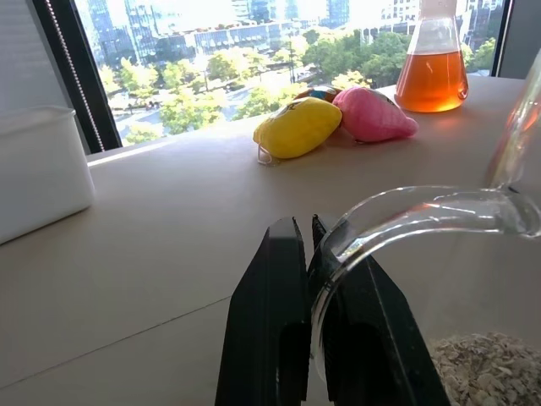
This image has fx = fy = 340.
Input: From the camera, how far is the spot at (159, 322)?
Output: about 19.4 cm
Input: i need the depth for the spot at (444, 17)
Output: about 44.2 cm
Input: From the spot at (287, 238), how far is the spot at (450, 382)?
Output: about 9.9 cm
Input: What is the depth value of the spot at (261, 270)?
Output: about 7.2 cm
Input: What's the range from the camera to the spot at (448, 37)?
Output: about 45.0 cm
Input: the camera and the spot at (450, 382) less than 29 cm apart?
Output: yes
